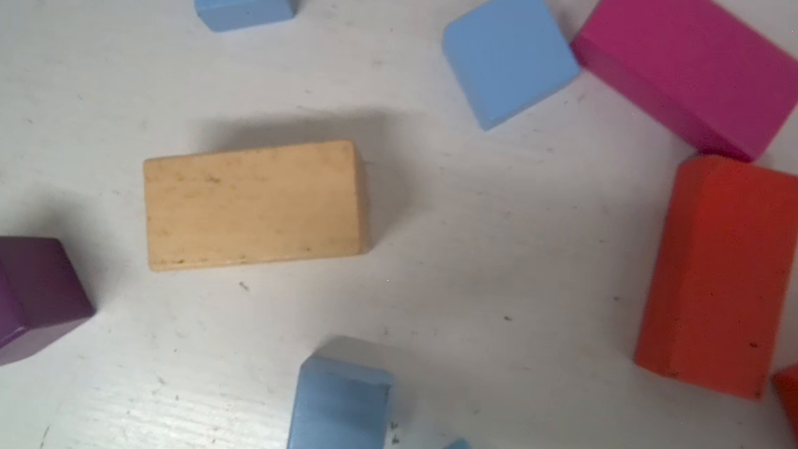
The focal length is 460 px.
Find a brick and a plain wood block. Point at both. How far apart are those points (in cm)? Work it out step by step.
Brick: at (659, 40), depth ≈ 13.2 cm
Plain wood block: at (263, 205), depth ≈ 12.5 cm
Offset in the image plane ≈ 12.0 cm
Depth offset = 13.2 − 12.5 = 0.7 cm
Distance = √(offset in the image plane² + depth offset²) = √(12.0² + 0.7²) = 12.0 cm
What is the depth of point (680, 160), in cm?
14.5
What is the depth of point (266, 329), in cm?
15.4
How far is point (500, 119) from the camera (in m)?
0.140
